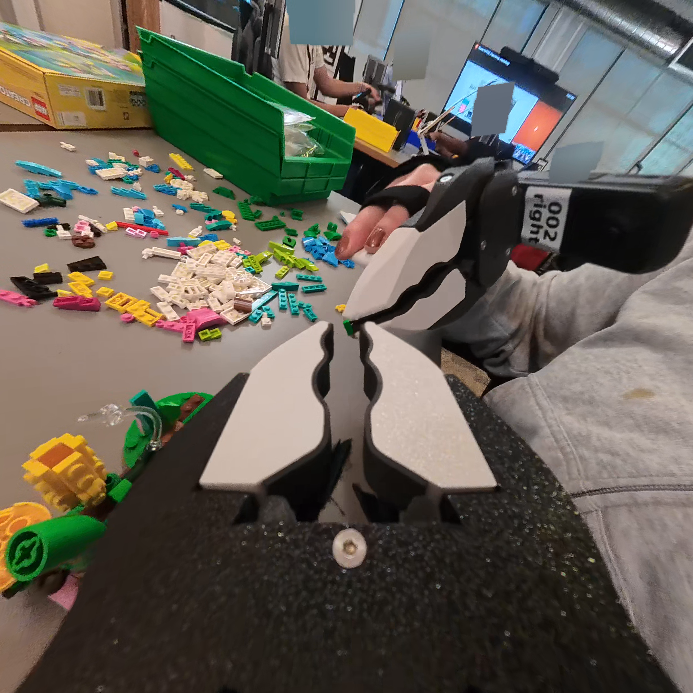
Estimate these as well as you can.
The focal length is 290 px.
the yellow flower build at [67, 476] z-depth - 10.4 centimetres
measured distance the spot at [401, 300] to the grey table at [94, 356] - 20.6 centimetres
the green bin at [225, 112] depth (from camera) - 41.7 centimetres
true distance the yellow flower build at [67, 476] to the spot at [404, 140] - 221.3 centimetres
